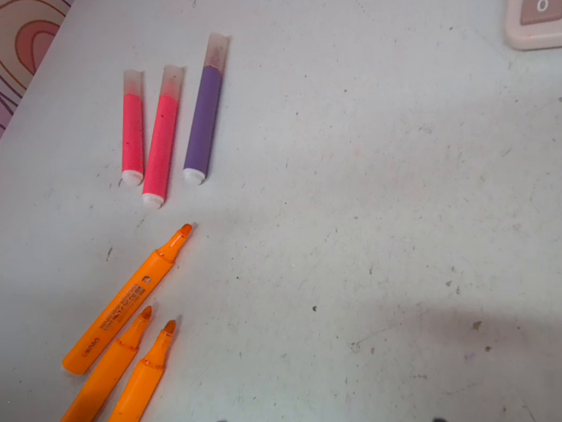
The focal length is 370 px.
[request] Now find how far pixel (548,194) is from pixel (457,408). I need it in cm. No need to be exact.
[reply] Approximately 9 centimeters.
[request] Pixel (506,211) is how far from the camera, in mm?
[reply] Approximately 156 millimeters.
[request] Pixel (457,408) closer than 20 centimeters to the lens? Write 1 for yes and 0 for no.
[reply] 1
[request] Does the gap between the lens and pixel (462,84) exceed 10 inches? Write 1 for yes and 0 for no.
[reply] 0
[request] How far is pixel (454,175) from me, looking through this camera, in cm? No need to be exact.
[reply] Approximately 18 centimeters.
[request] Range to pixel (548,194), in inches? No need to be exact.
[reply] Approximately 6 inches.
